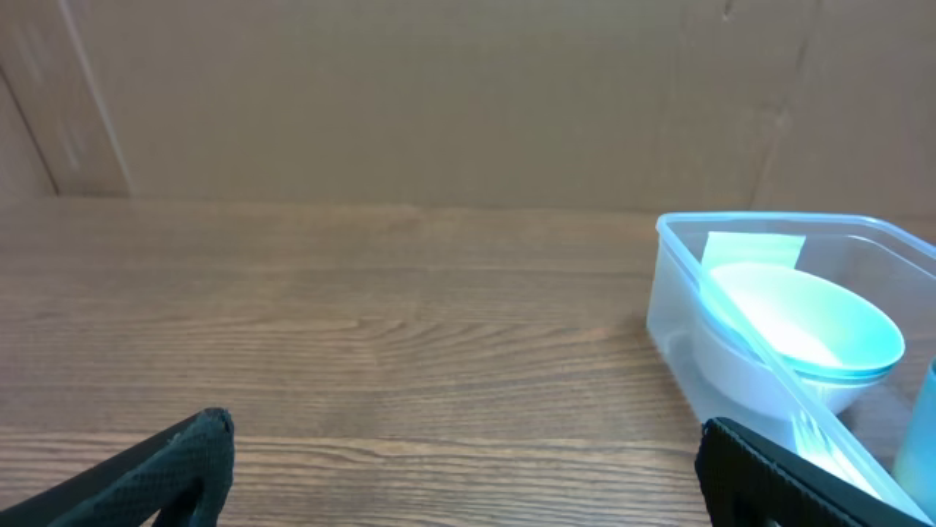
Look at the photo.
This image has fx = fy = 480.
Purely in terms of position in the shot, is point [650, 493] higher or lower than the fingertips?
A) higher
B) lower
B) lower
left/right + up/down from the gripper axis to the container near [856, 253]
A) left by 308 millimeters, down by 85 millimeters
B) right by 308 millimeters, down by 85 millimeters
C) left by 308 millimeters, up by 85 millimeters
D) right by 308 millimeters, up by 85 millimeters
B) right by 308 millimeters, down by 85 millimeters
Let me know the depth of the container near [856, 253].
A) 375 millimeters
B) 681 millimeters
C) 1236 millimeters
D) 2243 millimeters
A) 375 millimeters
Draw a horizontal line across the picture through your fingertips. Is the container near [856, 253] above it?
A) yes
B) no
A) yes
